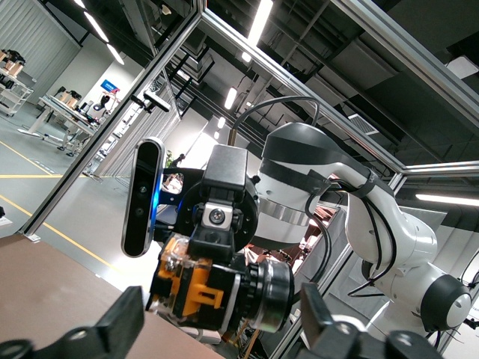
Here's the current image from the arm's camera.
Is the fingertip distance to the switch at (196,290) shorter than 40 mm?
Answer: yes
